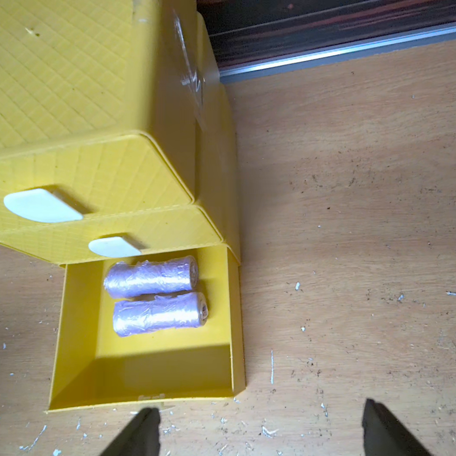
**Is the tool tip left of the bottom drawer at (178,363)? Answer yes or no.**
No.

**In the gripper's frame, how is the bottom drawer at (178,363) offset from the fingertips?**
8.9 cm to the left, 16.2 cm down, 18.2 cm forward.

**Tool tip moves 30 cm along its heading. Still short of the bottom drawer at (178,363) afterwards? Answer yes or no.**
No.

